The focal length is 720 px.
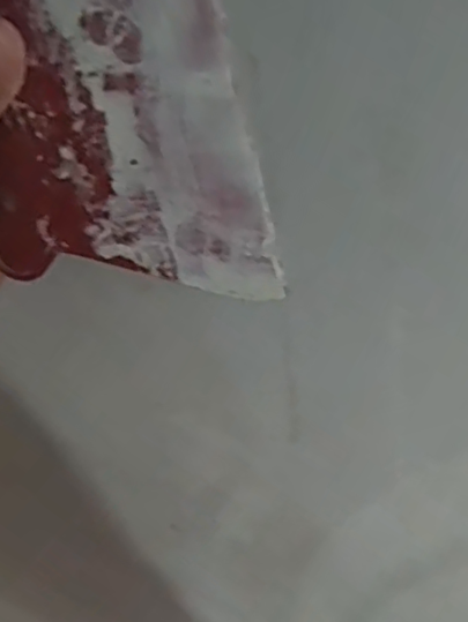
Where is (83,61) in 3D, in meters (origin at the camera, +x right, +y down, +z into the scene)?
(-0.049, -0.082, 0.250)

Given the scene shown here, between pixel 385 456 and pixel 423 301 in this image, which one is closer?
pixel 423 301

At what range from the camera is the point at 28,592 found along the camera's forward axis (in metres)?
0.71

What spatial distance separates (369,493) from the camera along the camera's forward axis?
0.32m

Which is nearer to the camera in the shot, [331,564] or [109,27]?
[109,27]

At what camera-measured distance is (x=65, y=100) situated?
0.859 feet

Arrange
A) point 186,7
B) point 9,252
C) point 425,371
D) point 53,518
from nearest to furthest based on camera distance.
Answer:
point 186,7 → point 425,371 → point 9,252 → point 53,518

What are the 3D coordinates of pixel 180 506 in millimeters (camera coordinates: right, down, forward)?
(-31, 115, 415)

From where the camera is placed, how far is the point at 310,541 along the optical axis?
0.36 meters

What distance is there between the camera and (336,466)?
318 millimetres

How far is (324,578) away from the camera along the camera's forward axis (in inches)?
14.83

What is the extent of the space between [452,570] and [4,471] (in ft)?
1.34

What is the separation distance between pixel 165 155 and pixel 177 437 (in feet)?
0.53

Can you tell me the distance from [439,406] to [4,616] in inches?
24.17

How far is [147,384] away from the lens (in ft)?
1.19

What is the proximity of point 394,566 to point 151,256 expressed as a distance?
0.19 m

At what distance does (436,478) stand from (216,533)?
166 mm

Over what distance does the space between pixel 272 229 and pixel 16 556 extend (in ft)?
1.76

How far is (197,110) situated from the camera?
0.25 metres

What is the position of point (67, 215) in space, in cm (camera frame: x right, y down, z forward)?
(-6.4, -3.6, 28.6)

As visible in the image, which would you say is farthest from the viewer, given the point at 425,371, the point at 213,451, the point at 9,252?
the point at 213,451

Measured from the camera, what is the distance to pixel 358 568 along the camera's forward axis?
0.35 meters

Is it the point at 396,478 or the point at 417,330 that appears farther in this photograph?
the point at 396,478
